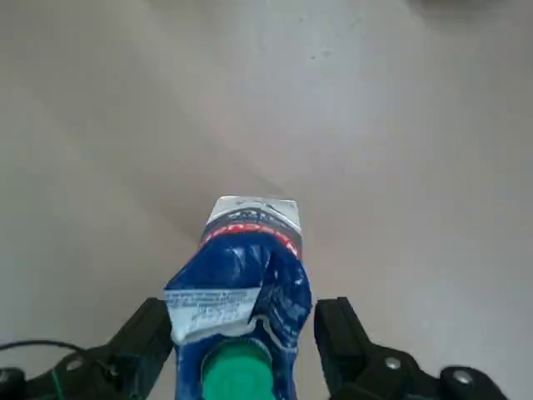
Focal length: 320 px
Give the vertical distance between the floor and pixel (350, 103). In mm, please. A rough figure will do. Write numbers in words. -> Zero millimetres.
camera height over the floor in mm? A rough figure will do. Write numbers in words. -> Three hundred twelve millimetres.
